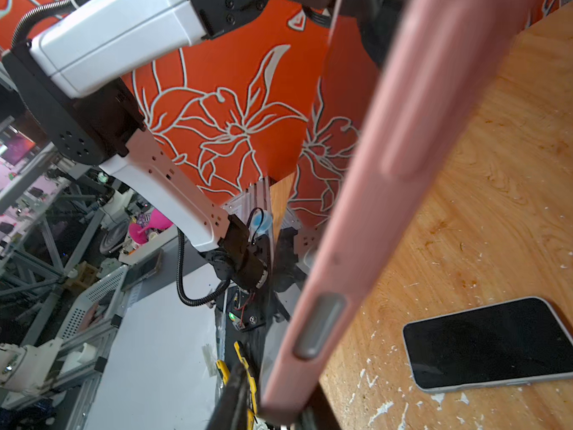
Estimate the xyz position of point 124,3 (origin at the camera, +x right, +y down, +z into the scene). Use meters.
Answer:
(-0.127, -0.155, 0.214)

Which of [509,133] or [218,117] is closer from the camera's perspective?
[509,133]

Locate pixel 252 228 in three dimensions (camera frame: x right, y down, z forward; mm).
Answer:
(-84, 29, 675)

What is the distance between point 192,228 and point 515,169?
47.7 cm

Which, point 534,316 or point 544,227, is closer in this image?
point 534,316

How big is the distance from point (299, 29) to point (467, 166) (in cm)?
40.8

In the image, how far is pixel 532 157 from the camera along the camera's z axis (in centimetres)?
42.7

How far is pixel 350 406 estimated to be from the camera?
0.359 m

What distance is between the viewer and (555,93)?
46.9cm

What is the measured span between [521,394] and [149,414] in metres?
0.560

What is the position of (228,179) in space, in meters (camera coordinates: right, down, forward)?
(-0.167, -0.094, 0.799)

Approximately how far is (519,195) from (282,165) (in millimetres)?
515

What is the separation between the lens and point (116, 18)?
8.78 inches

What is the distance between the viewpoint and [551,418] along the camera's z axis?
0.273 metres

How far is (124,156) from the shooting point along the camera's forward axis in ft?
1.105

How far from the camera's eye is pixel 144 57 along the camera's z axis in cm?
24.1

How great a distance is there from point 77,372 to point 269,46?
86.8 cm

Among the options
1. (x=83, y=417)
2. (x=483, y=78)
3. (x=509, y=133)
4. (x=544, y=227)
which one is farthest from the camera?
(x=83, y=417)

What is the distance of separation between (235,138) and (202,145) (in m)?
0.088

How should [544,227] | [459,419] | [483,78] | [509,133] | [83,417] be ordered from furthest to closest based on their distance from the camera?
[83,417], [509,133], [544,227], [459,419], [483,78]

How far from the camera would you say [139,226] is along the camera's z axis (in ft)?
3.142

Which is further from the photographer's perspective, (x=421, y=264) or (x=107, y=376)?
(x=107, y=376)

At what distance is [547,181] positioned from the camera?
1.302 feet
